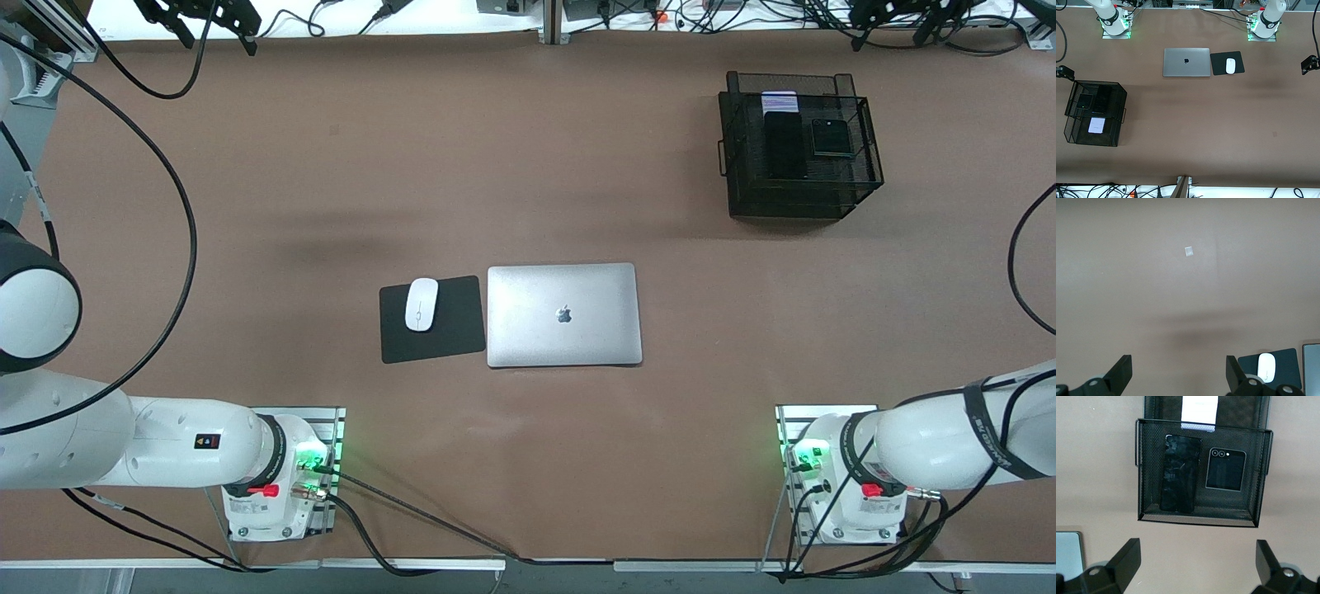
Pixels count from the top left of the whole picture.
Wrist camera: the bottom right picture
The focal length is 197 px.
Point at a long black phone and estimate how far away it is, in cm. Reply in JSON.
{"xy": [1180, 473], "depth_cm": 39.1}
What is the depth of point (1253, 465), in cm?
42.5
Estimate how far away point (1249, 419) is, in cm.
50.7
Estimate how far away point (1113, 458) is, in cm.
51.4
